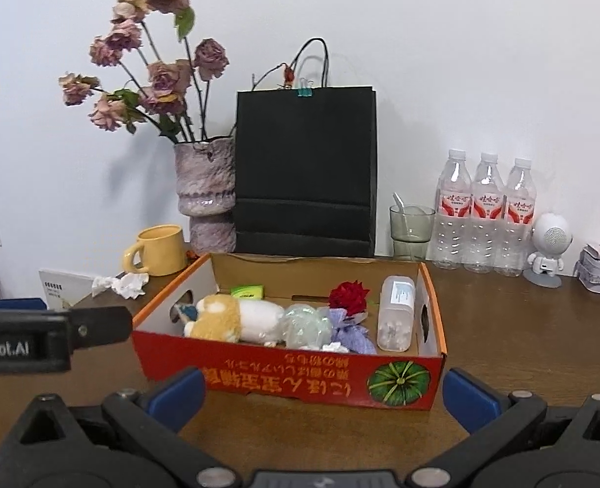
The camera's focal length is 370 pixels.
The range from the camera to the yellow-and-white plush toy at (236, 318) is 0.423 metres.
Of the crumpled tissue at (126, 285) and the red cardboard box at (275, 380), nearest the camera position is the red cardboard box.
The range from the camera to the white plastic bottle at (396, 318) is 0.399 metres.
